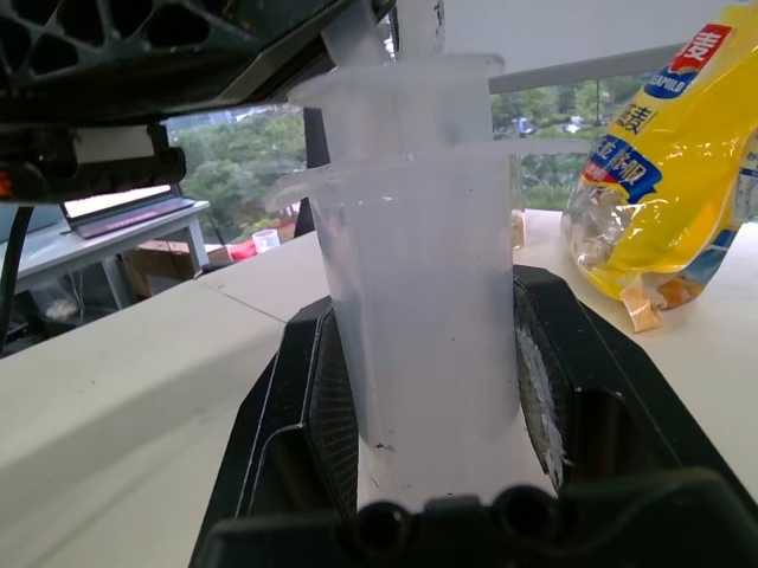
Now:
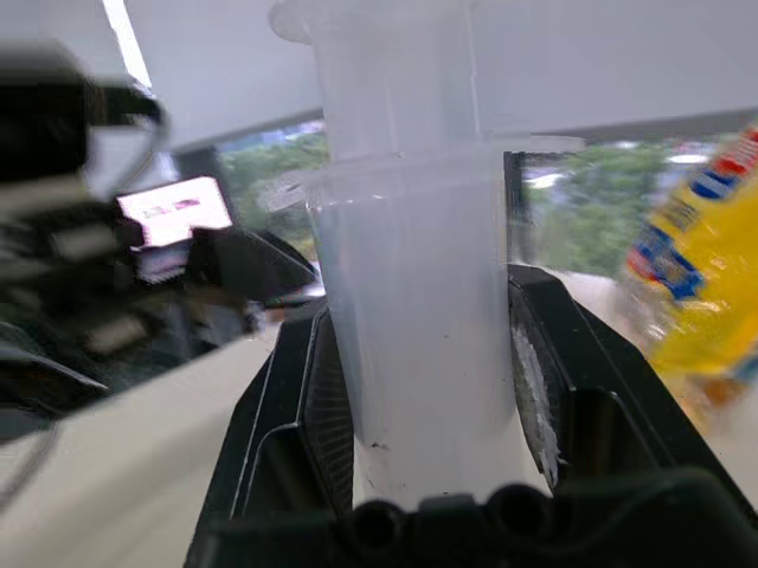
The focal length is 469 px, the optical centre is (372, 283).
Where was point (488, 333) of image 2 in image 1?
moved
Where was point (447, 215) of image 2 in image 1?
moved
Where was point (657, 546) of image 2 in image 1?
on the gripper
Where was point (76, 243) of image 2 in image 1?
out of view
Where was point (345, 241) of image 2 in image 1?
moved
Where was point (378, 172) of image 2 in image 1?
moved
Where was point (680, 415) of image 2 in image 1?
on the gripper
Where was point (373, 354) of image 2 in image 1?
moved
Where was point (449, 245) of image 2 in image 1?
moved
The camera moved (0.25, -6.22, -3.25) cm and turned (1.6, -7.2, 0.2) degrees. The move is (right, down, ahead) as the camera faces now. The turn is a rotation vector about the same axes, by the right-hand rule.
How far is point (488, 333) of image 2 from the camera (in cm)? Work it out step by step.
In image 1: it moved, so can't triangulate
Estimated depth ≈ 8.2 cm
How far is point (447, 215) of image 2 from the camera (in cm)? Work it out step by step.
In image 1: it moved, so can't triangulate
Estimated depth ≈ 7.5 cm
